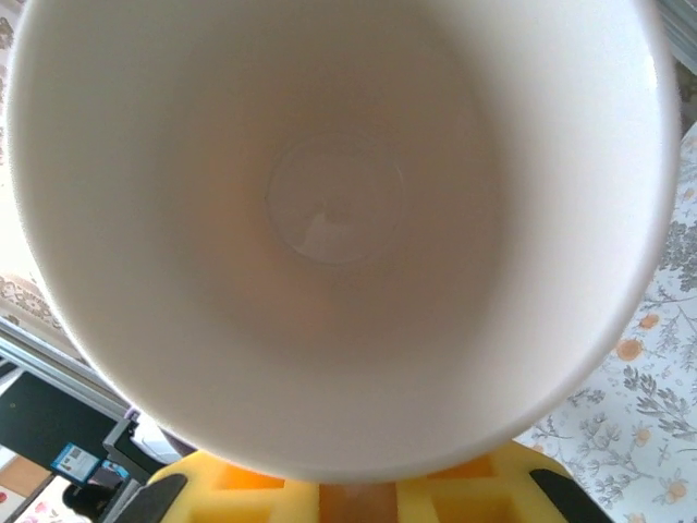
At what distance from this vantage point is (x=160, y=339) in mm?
61

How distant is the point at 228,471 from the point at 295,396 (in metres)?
0.015

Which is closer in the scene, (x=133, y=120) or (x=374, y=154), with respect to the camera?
(x=133, y=120)

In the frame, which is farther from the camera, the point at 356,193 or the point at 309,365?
the point at 356,193

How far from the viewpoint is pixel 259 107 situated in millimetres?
96

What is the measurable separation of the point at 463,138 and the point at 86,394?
0.849m

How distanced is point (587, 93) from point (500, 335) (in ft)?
0.133

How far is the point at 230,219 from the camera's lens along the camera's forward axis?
9.3 centimetres

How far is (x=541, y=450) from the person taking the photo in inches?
19.96

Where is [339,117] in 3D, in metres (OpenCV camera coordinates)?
(-0.003, -0.037, 0.109)

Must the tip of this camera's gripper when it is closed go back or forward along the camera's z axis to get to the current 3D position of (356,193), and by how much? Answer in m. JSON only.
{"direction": "forward", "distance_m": 0.020}

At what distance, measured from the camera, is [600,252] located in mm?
62

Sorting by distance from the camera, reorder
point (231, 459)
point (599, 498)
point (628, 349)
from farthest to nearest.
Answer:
1. point (628, 349)
2. point (599, 498)
3. point (231, 459)

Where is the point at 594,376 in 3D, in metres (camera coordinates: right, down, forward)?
(0.290, 0.138, 0.505)

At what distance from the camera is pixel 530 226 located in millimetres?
79

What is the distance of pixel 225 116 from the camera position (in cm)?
9.0

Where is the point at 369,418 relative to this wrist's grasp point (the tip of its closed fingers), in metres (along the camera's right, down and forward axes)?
(0.001, -0.012, -0.030)

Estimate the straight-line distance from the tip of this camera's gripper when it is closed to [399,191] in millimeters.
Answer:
59

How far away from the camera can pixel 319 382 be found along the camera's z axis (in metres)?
0.071

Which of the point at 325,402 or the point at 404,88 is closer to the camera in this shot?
the point at 325,402

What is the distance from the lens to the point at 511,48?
0.075m

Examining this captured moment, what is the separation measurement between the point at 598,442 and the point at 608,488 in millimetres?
49

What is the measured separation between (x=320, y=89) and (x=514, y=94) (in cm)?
4.4

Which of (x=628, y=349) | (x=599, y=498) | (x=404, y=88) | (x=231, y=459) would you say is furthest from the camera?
(x=628, y=349)

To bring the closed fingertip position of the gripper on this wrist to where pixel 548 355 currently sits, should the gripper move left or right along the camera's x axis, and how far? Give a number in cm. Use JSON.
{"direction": "right", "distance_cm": 2.7}

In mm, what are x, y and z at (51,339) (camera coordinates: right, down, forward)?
(-511, 133, 716)

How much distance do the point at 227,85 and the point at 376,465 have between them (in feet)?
0.246
